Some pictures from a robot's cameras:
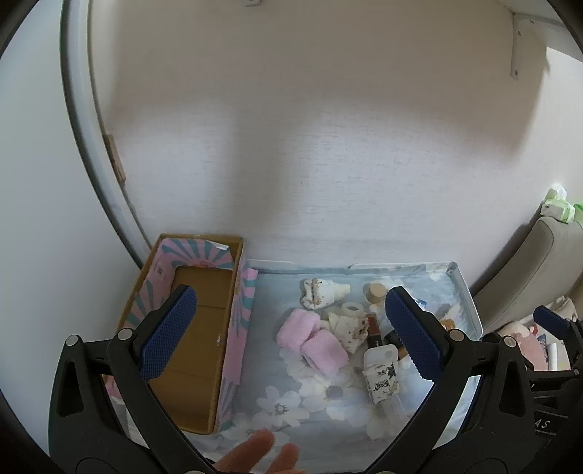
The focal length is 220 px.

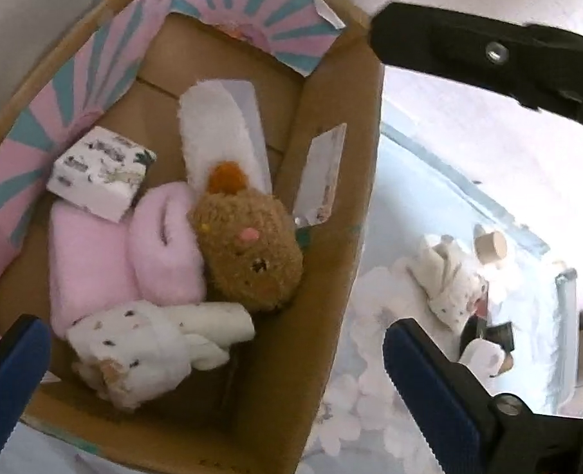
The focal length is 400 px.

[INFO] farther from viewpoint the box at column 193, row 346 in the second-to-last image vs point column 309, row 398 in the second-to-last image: box at column 193, row 346 in the second-to-last image
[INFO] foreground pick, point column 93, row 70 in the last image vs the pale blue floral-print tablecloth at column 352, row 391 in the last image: point column 93, row 70 in the last image
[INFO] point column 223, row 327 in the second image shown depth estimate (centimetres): 20.7
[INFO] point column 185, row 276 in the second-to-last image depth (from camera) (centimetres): 44.9
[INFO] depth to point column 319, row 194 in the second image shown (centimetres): 24.3
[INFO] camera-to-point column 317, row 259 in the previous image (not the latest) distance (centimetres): 42.5
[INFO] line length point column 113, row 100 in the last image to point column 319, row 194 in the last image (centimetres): 15.3
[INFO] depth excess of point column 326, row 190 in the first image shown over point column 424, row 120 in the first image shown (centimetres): 9.0
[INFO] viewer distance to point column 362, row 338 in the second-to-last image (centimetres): 34.7
